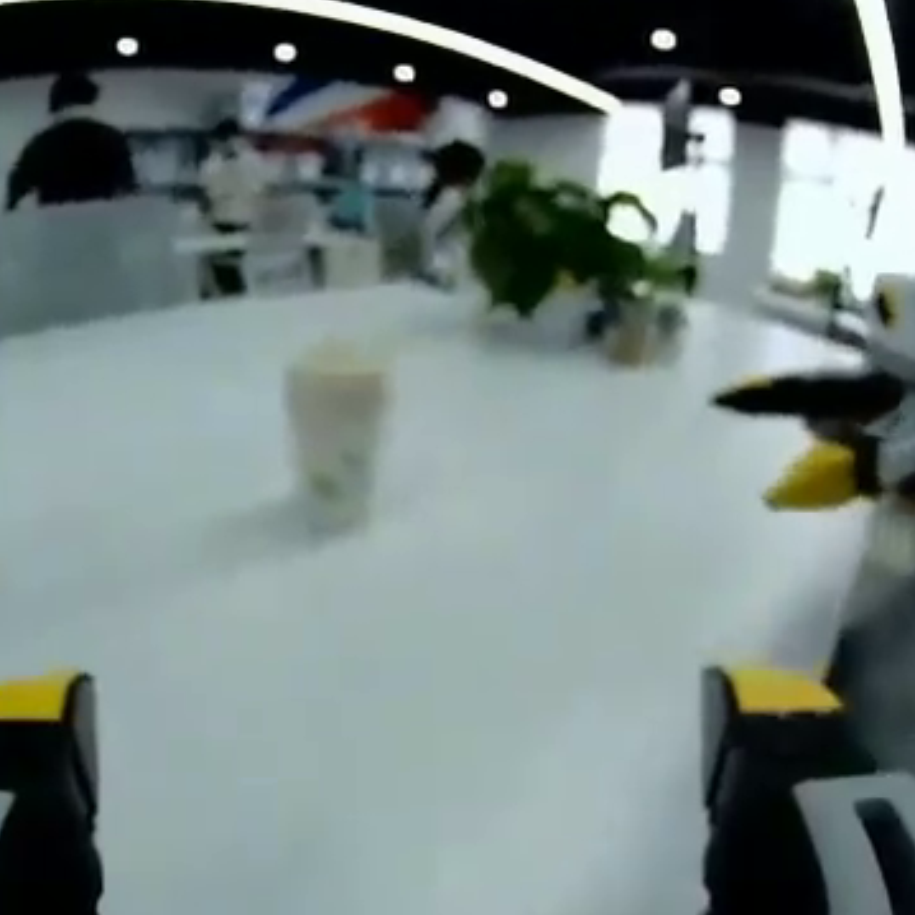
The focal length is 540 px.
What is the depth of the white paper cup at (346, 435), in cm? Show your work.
Actual size ≈ 5.5 cm
Endpoints: (294, 435), (381, 435)
Size in the image = 381 − 294 = 87 px
Distance = focal length × actual size / size in the image = 540 × 5.5 / 87 = 34.1 cm
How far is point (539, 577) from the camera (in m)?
0.328
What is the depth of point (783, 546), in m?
0.351
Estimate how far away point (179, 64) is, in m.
3.952
